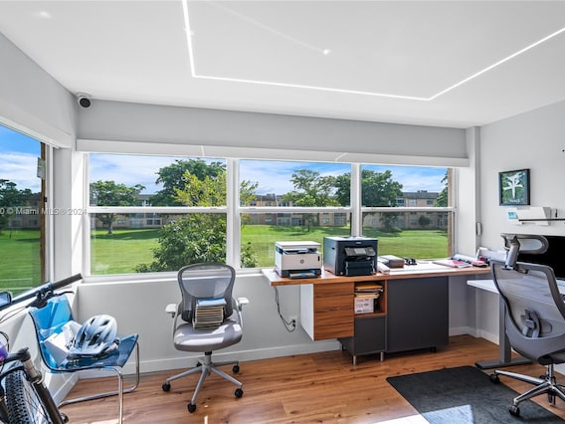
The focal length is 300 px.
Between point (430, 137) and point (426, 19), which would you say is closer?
point (426, 19)

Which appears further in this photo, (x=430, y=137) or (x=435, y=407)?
(x=430, y=137)

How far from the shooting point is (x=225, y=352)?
289cm

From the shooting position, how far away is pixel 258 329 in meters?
3.00

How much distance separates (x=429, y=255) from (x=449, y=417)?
6.52ft

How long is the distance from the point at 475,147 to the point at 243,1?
130 inches

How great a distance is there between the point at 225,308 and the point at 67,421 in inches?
50.7

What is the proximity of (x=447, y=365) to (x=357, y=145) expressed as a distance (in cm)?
236

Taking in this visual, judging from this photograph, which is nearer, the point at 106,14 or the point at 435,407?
the point at 106,14

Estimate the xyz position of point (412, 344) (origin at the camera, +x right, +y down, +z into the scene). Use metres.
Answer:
(1.29, 1.32, 3.00)

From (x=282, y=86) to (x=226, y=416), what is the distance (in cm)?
254

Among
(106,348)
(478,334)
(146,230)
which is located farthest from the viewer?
(478,334)

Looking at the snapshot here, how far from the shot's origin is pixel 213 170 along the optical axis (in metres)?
3.08

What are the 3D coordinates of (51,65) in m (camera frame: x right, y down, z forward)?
(-1.61, -1.02, 2.05)

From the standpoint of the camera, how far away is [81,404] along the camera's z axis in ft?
7.44

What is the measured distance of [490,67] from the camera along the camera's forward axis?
211cm

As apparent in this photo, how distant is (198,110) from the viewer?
114 inches

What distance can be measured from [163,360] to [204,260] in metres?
0.98

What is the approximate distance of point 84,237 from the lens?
109 inches

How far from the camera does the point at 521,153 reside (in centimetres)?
314

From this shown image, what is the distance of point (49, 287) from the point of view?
171 cm

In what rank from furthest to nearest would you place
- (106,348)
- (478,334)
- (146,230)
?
(478,334)
(146,230)
(106,348)

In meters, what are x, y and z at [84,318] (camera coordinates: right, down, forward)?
(-1.77, 0.95, 2.64)
